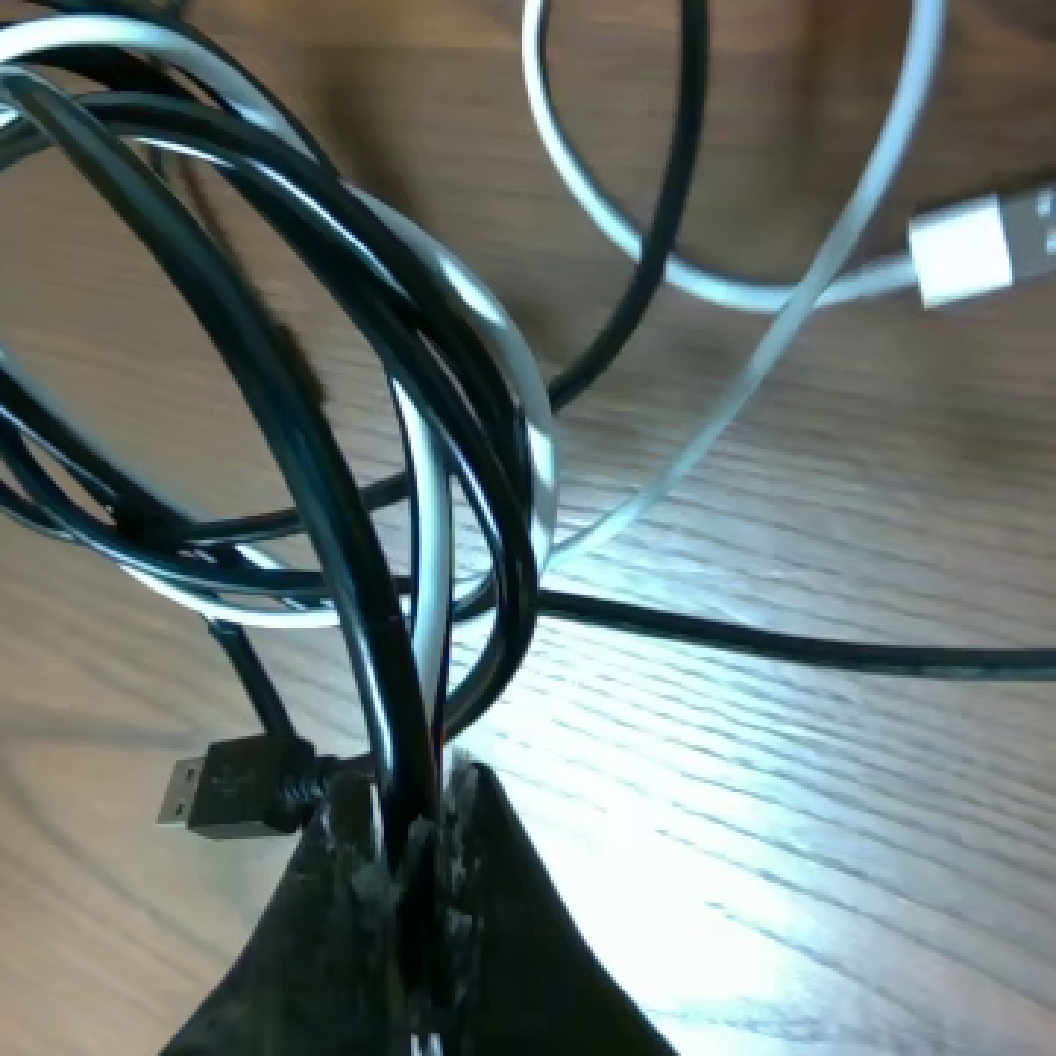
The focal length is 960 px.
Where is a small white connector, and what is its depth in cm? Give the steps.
Position in the image: (995, 239)
Edge pixels: (997, 195), (1018, 280)
Apparent span = sqrt((1018 - 997)^2 + (280 - 195)^2) = 88 px
Actual span ≈ 1.5 cm
Distance = focal length * actual span / apparent span = 960 * 1.5 / 88 = 16.4 cm
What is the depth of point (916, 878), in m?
0.190
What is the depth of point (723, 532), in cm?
19.1
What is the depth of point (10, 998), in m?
0.349
